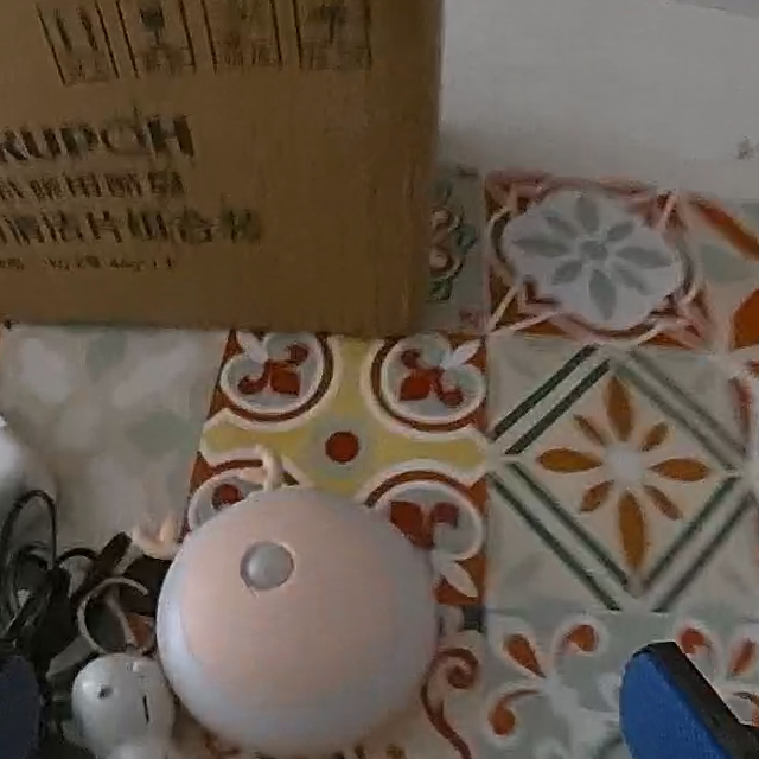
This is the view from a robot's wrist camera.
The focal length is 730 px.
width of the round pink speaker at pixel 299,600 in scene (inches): 2.6
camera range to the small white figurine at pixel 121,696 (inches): 6.4
